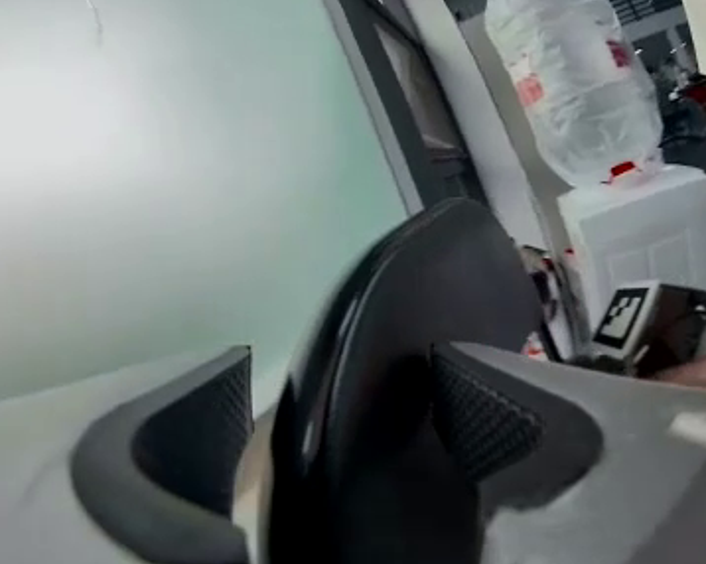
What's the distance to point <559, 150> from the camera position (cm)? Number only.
48.0
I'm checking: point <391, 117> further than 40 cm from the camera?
Yes
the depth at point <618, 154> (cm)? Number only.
39.5
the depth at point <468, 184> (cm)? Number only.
161.3
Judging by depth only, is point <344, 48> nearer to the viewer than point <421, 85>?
Yes
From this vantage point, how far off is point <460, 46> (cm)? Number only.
130.5
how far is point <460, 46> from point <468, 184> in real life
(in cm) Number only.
83.2
